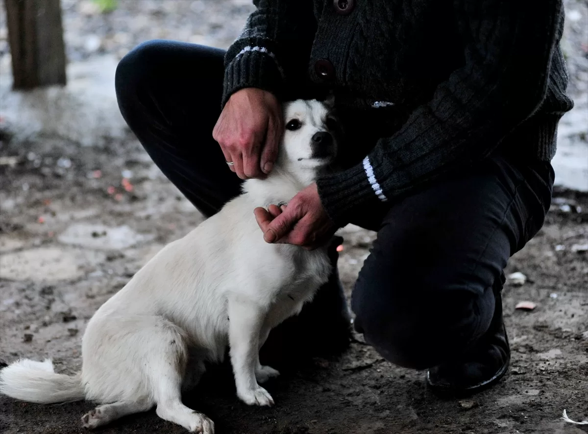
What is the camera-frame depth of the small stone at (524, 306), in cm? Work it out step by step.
Opposite edges: (516, 304), (536, 307)
Physical span parallel to the image plane ~ 3.2 cm
Span in pixels = sqrt((536 - 516)**2 + (307 - 304)**2) = 20 px
Focal length ~ 1980 px
Distance from the camera = focal length * physical span / span in pixels = 1980 * 3.2 / 20 = 316.8 cm
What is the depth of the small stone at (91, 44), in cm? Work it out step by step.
Opposite edges: (93, 34), (93, 52)
Physical span parallel to the image plane ~ 5.8 cm
Span in pixels = 52 - 34 = 18 px
Distance from the camera = focal length * physical span / span in pixels = 1980 * 5.8 / 18 = 638.0 cm
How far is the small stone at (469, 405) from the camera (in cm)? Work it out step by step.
Opposite edges: (458, 405), (478, 405)
Physical span parallel to the image plane ~ 2.8 cm
Span in pixels = 478 - 458 = 20 px
Distance from the camera = focal length * physical span / span in pixels = 1980 * 2.8 / 20 = 277.2 cm
